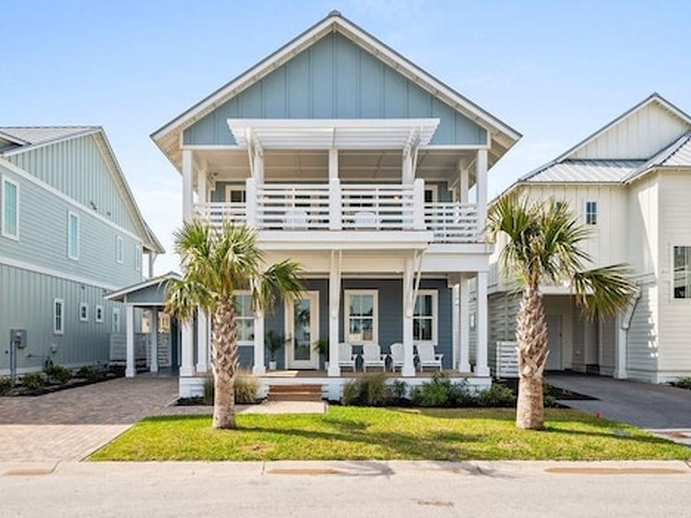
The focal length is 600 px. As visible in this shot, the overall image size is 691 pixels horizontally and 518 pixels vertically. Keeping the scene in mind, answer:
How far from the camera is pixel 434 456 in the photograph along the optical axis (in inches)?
350

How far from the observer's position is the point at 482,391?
1408 centimetres

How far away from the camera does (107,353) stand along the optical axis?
2705cm

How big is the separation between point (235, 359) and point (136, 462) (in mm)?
2617

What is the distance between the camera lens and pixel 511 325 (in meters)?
24.1

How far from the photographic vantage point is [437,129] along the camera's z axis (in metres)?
16.1

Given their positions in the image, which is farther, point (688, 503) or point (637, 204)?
point (637, 204)

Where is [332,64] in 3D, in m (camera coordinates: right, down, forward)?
(-0.35, -5.23, 16.23)

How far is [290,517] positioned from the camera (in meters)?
6.27

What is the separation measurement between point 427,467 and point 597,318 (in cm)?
1854

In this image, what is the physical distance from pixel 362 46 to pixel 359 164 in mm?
3293

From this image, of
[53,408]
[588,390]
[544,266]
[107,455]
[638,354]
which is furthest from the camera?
[638,354]

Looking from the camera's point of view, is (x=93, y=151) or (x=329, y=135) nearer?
(x=329, y=135)

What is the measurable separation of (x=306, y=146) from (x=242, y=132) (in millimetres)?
1754

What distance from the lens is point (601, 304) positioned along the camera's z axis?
1081 cm

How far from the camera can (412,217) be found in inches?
569

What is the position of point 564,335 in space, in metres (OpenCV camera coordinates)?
(9.22, 3.24, 25.56)

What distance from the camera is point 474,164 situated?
17105 millimetres

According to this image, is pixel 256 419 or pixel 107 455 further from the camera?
pixel 256 419

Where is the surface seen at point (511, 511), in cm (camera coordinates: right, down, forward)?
(181, 276, 656)

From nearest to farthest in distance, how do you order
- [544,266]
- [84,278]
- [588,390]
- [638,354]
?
[544,266], [588,390], [638,354], [84,278]

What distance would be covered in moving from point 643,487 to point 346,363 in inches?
397

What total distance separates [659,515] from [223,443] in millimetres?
6040
